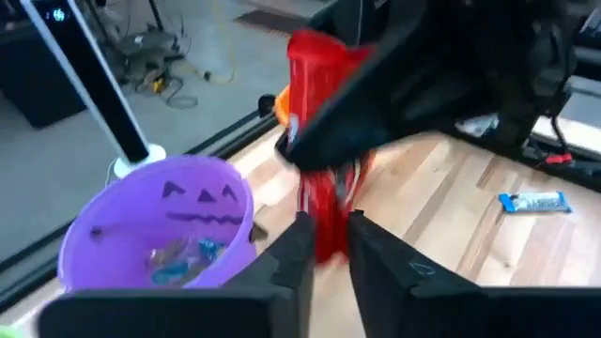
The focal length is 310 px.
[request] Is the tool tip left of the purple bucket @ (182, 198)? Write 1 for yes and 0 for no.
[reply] 0
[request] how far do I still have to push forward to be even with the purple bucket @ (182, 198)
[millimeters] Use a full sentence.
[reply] Only counting the approach direction, the purple bucket @ (182, 198) is forward of the fingertip plane by 255 millimeters.
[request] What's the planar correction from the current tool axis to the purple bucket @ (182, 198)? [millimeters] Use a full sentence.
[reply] The alignment correction needed for the purple bucket @ (182, 198) in the gripper's frame is 165 millimeters to the left and 108 millimeters down.
